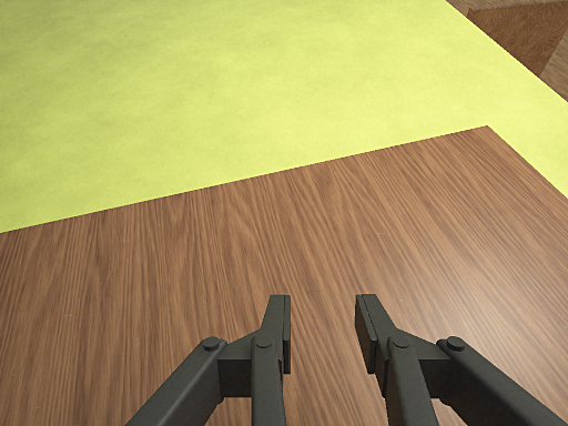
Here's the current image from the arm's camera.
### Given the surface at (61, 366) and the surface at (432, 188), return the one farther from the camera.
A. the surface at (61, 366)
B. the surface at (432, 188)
B

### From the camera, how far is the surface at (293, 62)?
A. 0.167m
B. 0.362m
B

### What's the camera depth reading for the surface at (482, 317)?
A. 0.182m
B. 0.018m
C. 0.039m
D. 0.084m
A

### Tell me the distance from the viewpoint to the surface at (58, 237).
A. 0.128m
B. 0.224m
B

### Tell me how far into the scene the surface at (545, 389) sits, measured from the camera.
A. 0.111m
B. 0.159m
B

